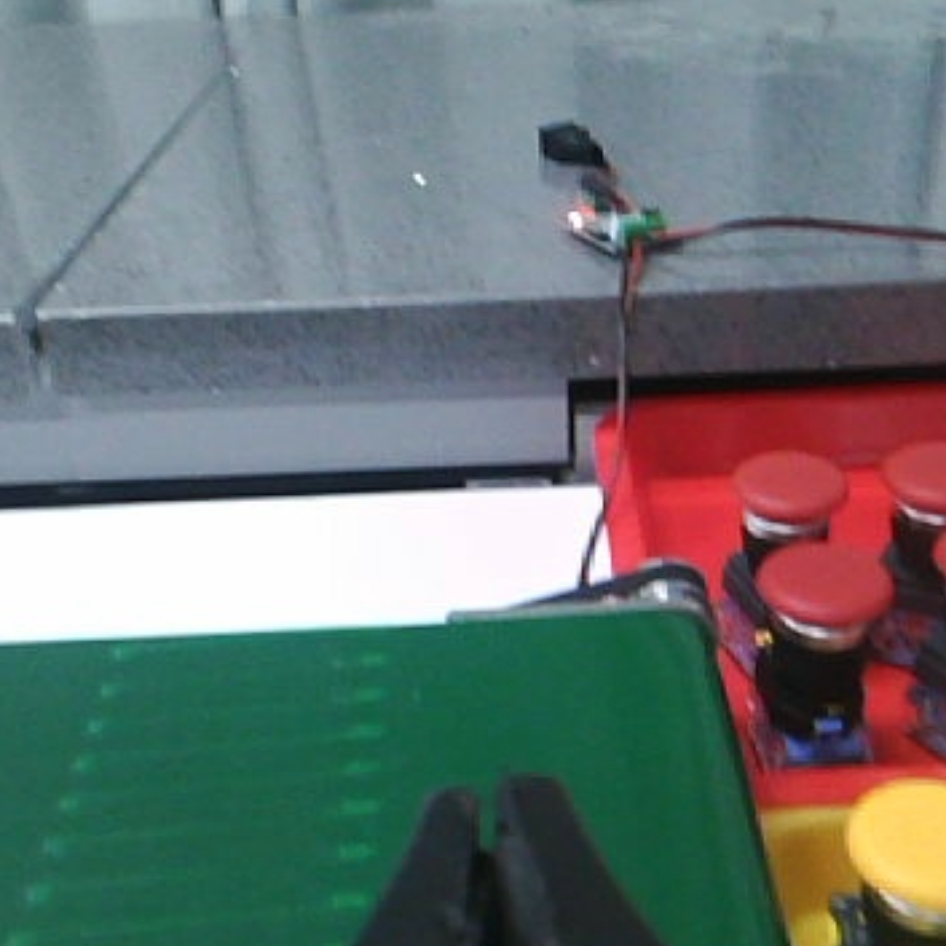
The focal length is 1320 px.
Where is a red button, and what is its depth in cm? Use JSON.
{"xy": [829, 585], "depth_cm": 37.7}
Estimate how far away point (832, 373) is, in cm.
56.4
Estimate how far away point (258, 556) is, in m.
0.56
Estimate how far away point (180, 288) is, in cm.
55.4
